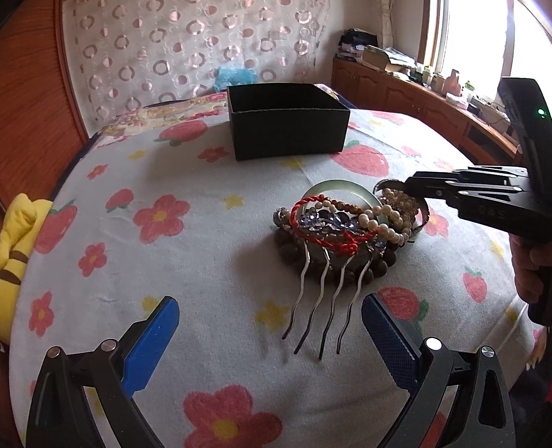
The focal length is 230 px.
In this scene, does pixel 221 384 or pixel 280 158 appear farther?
pixel 280 158

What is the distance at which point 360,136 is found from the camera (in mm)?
296

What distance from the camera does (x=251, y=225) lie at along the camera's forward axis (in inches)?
6.92

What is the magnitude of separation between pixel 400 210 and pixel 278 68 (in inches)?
83.43

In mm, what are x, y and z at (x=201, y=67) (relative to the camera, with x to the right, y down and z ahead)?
(-633, -1379, 1557)

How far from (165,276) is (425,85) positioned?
1.977 meters

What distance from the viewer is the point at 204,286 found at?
14.0cm

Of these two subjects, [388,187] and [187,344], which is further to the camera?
[388,187]

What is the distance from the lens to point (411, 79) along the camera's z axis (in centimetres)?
125.1

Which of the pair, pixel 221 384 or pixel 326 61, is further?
pixel 326 61

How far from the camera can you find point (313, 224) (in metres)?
0.146

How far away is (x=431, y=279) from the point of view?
145 millimetres

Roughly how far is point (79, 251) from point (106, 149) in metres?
0.218

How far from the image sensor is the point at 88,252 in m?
0.150

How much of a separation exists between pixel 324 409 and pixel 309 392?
0.55 inches

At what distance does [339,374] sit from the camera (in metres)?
0.103

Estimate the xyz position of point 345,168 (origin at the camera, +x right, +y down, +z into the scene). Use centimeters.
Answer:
(7.6, -6.1, 23.5)
